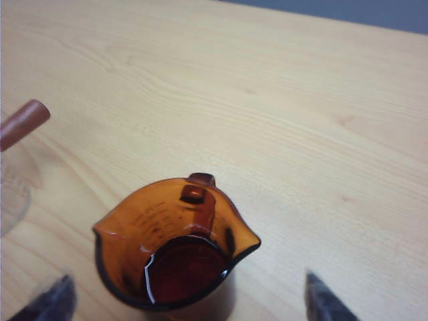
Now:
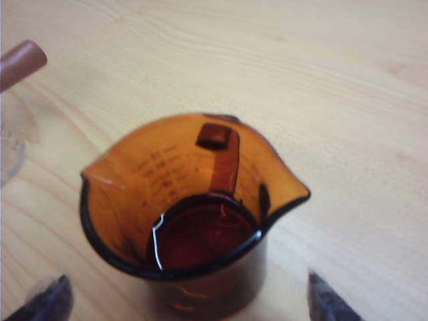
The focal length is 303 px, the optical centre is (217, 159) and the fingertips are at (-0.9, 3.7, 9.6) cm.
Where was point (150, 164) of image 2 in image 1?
[145, 217]
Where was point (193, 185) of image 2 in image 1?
[177, 229]
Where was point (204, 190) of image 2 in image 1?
[186, 232]
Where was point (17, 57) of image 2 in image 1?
[25, 116]
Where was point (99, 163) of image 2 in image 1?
[107, 219]
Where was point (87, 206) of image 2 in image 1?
[101, 256]
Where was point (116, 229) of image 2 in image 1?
[119, 271]
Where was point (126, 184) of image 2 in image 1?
[126, 234]
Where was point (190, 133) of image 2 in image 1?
[175, 192]
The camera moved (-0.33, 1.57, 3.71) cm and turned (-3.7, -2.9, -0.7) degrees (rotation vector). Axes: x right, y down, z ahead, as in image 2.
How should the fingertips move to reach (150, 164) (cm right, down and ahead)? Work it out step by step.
Same point in image 1: (145, 217)
Lens distortion: small
With the camera's turn undone = (145, 217) rotated by (3.7, 2.9, 0.7) degrees = (161, 196)
Disparity in y = 196 - 164 = 32 px
Pixels from centre = 196 - 159 = 37 px
Depth = (focal length * move down - pixels from centre * move ahead) / disparity = (303 * 1.57 - 37 * 3.71) / 32 = (475.71 - 137.27) / 32 = 338.44 / 32 = 10.6 cm
Right of the camera = (x - centre x) * depth / focal length = (150 - 217) * 10.6 / 303 = -2.3 cm
Down from the camera = (y - centre y) * depth / focal length = (164 - 159) * 10.6 / 303 = 0.2 cm
From the fingertips = (right, down, depth) - fingertips = (-2.3, 0.2, 10.6) - (-0.9, 3.7, 9.6) = (-1.4, -3.5, 1.0) cm
Would the fingertips close on that exact spot? no
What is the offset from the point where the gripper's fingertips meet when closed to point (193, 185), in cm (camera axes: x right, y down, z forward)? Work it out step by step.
Same point in image 1: (177, 229)
Lens distortion: small
With the camera's turn undone = (177, 229) rotated by (3.7, 2.9, 0.7) degrees = (192, 208)
Disparity in y = 208 - 185 = 23 px
Pixels from centre = 208 - 159 = 49 px
Depth = (focal length * move down - pixels from centre * move ahead) / disparity = (303 * 1.57 - 49 * 3.71) / 23 = (475.71 - 181.79) / 23 = 293.92 / 23 = 12.8 cm
Right of the camera = (x - centre x) * depth / focal length = (193 - 217) * 12.8 / 303 = -1.0 cm
Down from the camera = (y - centre y) * depth / focal length = (185 - 159) * 12.8 / 303 = 1.1 cm
From the fingertips = (right, down, depth) - fingertips = (-1.0, 1.1, 12.8) - (-0.9, 3.7, 9.6) = (-0.1, -2.6, 3.2) cm
Would the fingertips close on that exact spot? no
